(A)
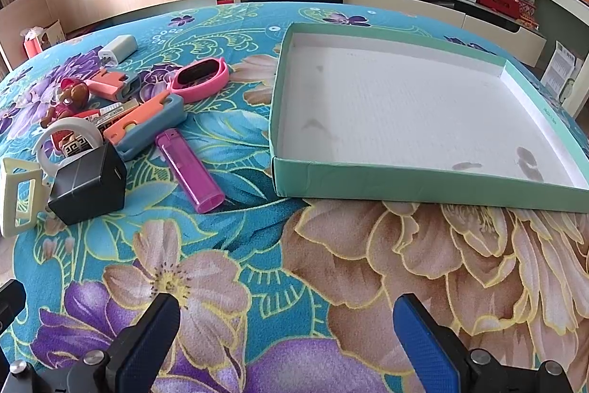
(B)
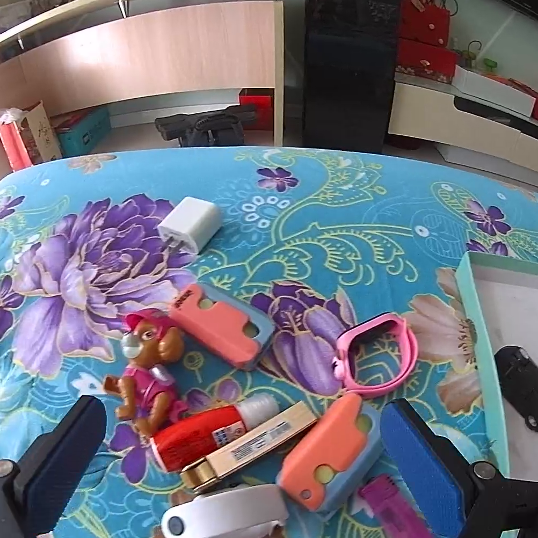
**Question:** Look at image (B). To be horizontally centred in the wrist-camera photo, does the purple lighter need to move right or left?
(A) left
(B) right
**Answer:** (A)

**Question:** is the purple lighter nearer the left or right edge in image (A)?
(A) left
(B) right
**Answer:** (A)

